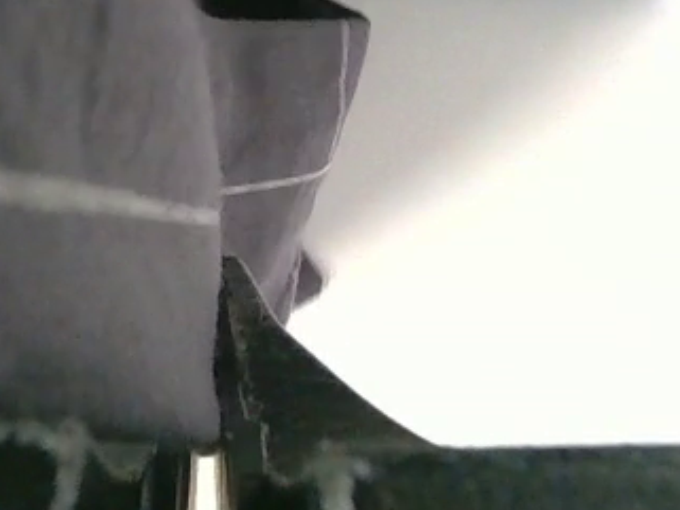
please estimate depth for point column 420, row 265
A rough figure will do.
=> about 31 cm
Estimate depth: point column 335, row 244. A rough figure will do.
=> about 31 cm
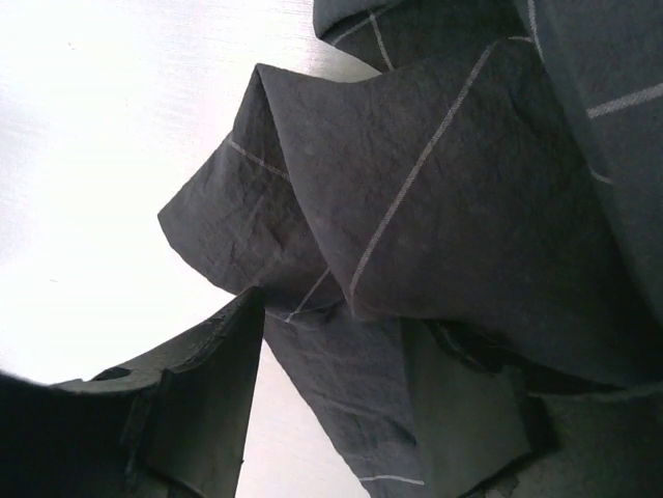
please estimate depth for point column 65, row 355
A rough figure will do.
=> about 22 cm
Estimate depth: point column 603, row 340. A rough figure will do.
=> about 11 cm
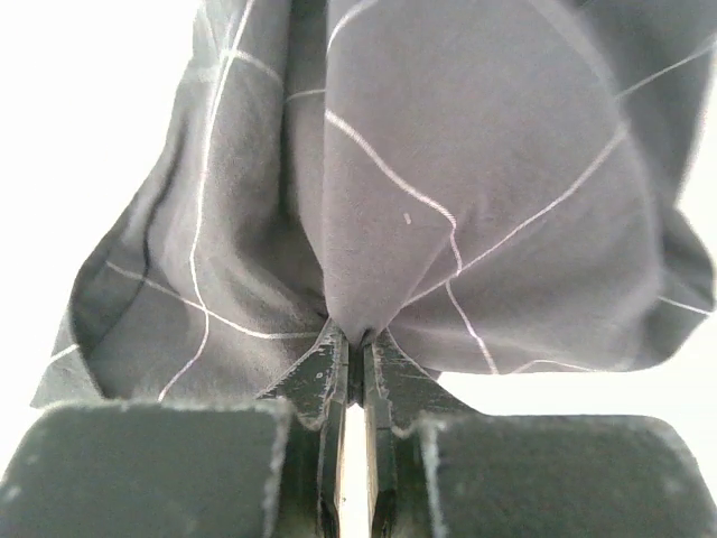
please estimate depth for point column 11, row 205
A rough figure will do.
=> about 22 cm
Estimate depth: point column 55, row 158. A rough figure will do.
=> about 21 cm
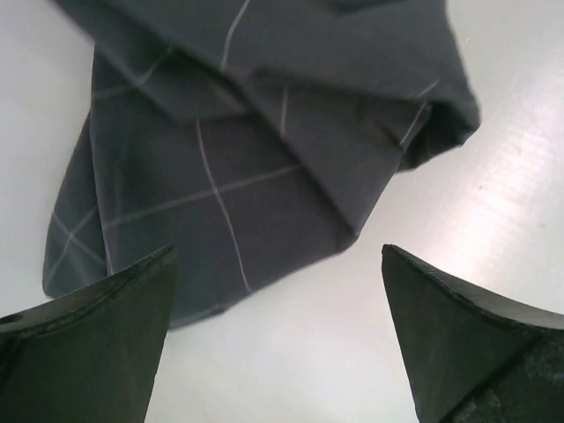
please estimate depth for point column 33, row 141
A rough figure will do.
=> about 28 cm
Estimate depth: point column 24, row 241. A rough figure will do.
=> about 30 cm
